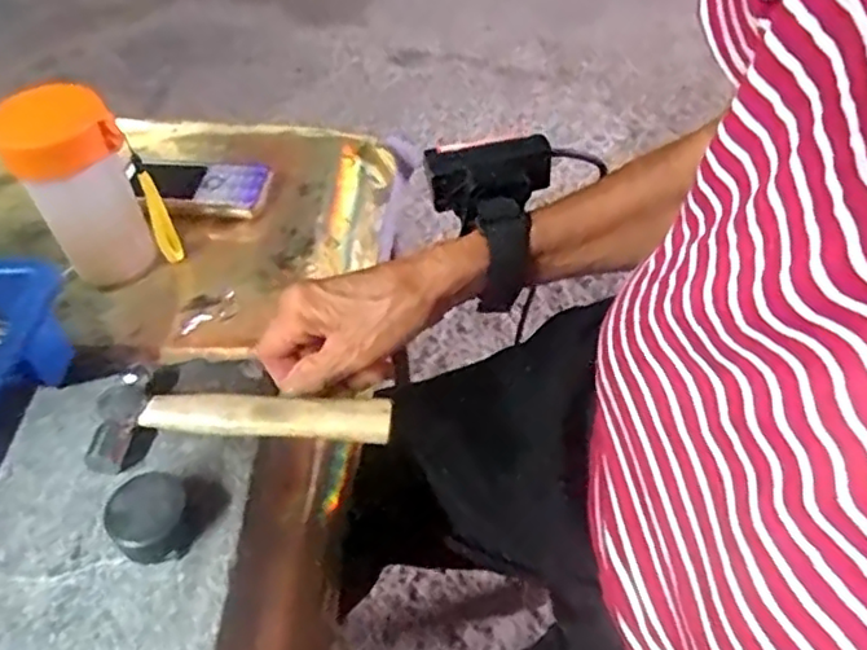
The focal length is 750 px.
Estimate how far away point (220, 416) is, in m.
0.382
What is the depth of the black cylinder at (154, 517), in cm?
35.3
